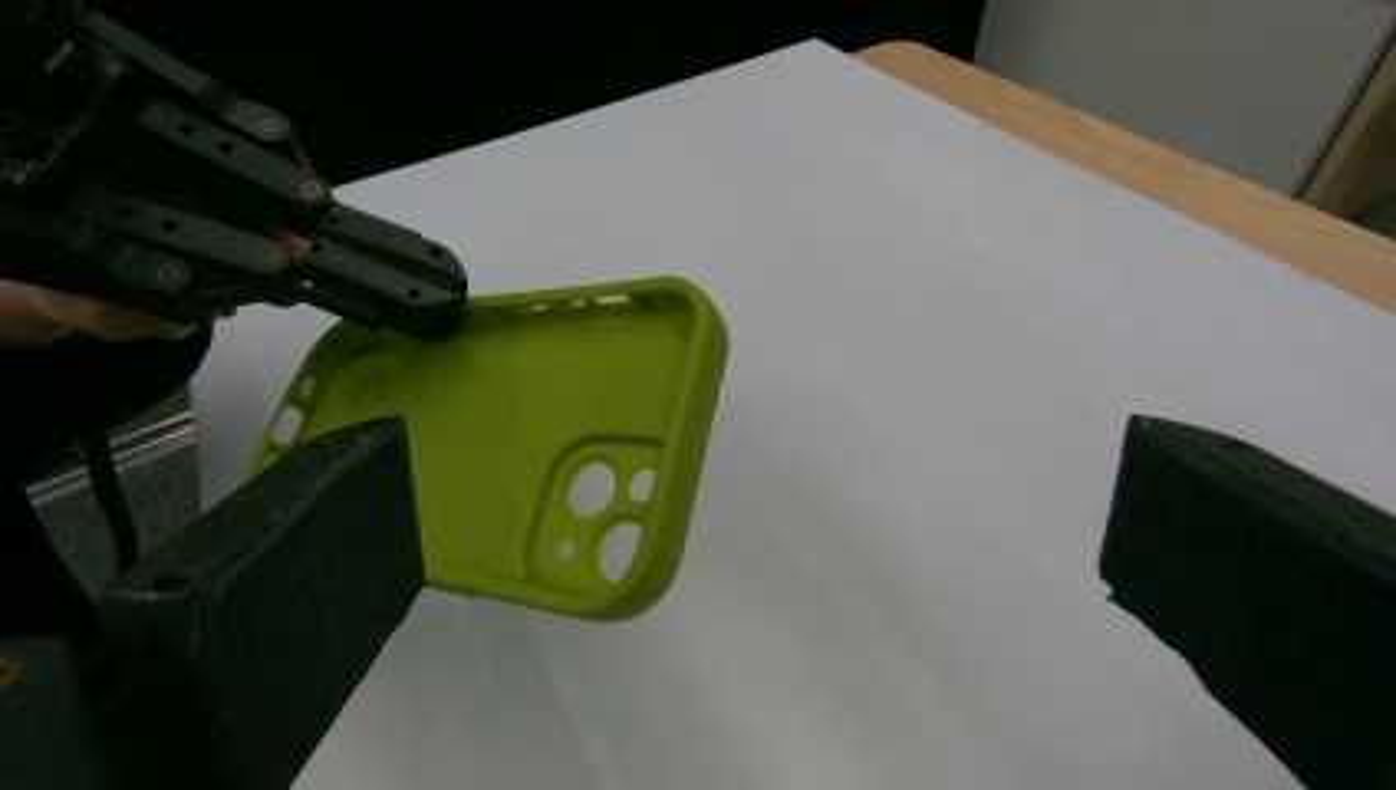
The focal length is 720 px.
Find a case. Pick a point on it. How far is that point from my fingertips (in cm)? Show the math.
Where the fingertips would meet: pixel (753, 436), depth ≈ 11.2 cm
Case: pixel (528, 442), depth ≈ 17.2 cm
Forward = object depth - fingertip depth = 17.2 - 11.2 = 6.0 cm
Right of the fingertips ≈ -4.9 cm
Down from the fingertips ≈ 0.5 cm
Total distance = √(forward² + right² + down²) = √(6.0² + (-4.9)² + 0.5²) = 7.8 cm
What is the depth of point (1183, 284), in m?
0.349
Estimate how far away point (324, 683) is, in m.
0.071
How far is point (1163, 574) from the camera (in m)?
0.086
